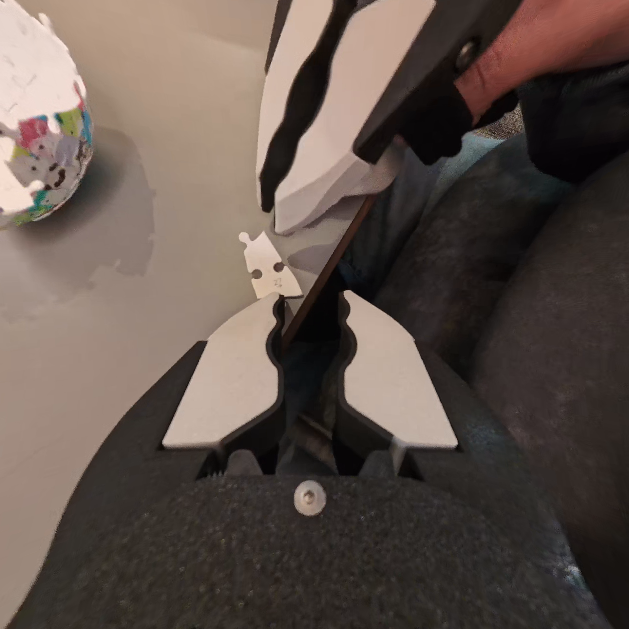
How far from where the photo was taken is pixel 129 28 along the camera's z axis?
19.6cm

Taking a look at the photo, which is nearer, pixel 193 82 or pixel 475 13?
pixel 475 13

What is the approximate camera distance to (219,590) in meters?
0.039

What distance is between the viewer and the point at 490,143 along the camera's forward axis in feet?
0.885

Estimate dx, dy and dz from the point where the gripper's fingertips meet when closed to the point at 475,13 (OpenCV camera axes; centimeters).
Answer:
(4.1, -6.5, -7.8)

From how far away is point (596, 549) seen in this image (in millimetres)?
93

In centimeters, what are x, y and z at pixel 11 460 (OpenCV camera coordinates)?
(-15.2, 7.3, 13.2)

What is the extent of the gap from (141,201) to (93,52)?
0.133 meters

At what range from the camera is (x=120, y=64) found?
0.618ft

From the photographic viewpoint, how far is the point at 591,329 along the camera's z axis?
111 mm

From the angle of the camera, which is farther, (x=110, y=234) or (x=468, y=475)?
(x=110, y=234)

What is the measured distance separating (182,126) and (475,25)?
177 mm

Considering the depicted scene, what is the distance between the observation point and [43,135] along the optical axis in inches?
4.33

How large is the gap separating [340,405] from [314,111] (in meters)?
0.127

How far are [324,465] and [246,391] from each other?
11.2 cm

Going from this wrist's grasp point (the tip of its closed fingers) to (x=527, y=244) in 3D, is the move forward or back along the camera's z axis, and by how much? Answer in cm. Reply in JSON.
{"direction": "forward", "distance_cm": 2.3}

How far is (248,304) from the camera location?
0.149 meters

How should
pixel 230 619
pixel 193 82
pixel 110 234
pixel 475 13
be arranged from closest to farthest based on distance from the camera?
pixel 230 619
pixel 475 13
pixel 110 234
pixel 193 82

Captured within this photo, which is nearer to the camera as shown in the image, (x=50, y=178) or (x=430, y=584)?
(x=430, y=584)

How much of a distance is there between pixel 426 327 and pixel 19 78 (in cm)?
22.7

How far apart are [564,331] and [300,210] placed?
0.128m

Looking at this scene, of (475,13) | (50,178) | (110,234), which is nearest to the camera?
(475,13)

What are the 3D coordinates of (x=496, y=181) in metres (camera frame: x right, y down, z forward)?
(0.135, -0.098, 0.195)

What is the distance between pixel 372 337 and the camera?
0.095 metres

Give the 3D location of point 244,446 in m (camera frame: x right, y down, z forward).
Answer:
(-0.018, 0.033, 0.066)

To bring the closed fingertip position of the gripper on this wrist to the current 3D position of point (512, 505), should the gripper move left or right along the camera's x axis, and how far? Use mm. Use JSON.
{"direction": "right", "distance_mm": 40}

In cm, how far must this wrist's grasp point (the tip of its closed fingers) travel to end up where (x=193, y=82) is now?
17.8
